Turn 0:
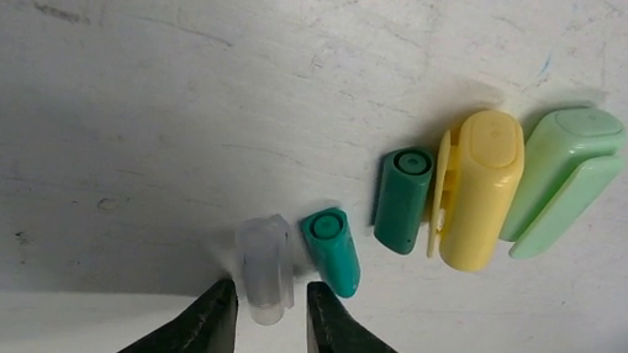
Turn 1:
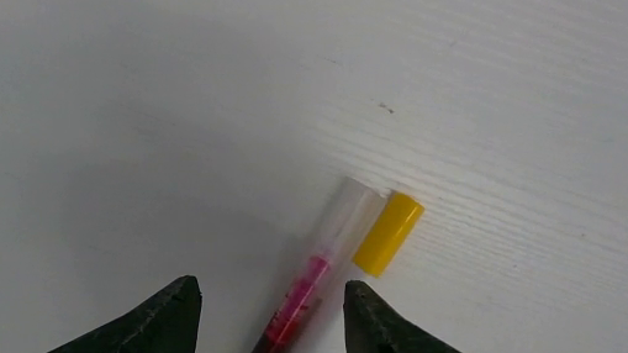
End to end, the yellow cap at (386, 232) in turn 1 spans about thirty-one millimetres.
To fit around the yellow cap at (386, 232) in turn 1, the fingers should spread twelve millimetres.
